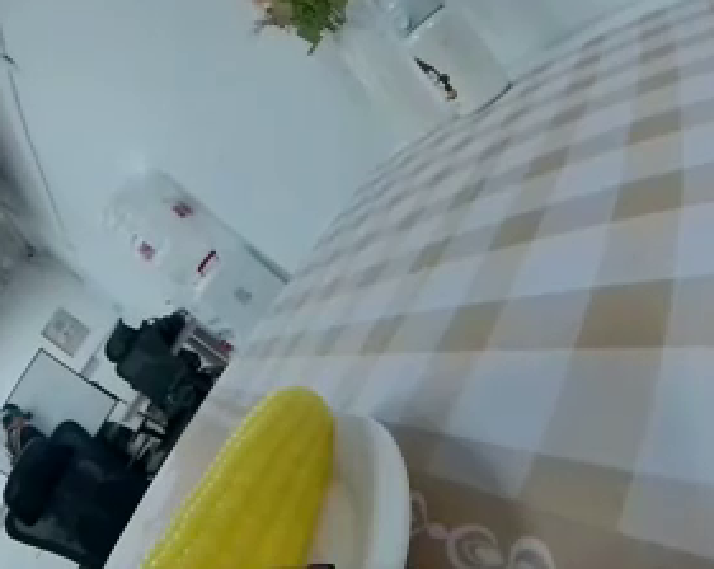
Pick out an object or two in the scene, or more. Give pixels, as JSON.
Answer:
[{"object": "glass vase", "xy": [387, 8]}]

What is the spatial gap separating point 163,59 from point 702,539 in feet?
4.259

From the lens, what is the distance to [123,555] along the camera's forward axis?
332 millimetres

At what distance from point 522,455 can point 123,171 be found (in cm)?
201.7

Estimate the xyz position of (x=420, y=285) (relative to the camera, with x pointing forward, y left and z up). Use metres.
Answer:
(0.249, -0.041, 0.000)

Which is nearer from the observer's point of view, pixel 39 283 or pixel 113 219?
pixel 113 219

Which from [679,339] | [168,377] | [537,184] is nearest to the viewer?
[679,339]

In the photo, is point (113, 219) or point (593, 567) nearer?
point (593, 567)

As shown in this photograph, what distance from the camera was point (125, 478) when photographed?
1343 millimetres

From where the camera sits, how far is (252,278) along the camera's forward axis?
167.0 centimetres

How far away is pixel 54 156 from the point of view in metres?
1.897

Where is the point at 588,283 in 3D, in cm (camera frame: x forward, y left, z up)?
(13.9, -9.1, 0.4)

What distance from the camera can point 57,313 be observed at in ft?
16.061

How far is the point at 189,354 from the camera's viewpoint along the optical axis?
3247mm

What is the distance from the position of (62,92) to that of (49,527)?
5.818 feet

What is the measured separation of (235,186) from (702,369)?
141.5 centimetres

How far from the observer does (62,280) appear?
505.2cm

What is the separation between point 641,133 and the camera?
0.189m
